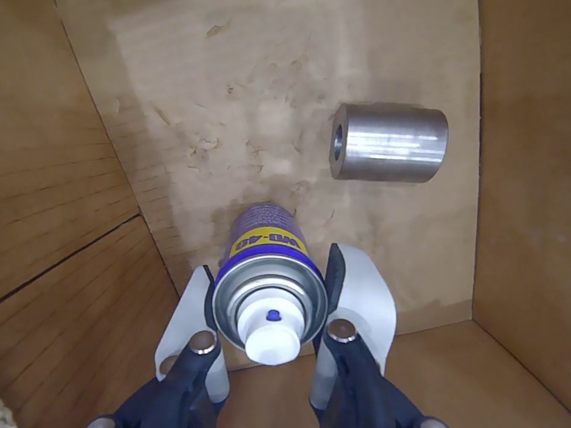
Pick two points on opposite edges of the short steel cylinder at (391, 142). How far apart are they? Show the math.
True size ≈ 6.2 cm
Edges: (331, 139), (447, 145)
Size in the image = sqrt((447 - 331)^2 + (145 - 139)^2) = 116 px
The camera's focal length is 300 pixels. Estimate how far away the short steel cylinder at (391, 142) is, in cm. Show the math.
Depth = focal length * true size / size in the image = 300 * 6.2 / 116 = 16.0 cm
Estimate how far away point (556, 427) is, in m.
0.151
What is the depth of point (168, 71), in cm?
16.8
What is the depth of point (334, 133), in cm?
17.6
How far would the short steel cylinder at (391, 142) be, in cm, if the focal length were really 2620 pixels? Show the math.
Depth = focal length * true size / size in the image = 2620 * 6.2 / 116 = 140.0 cm
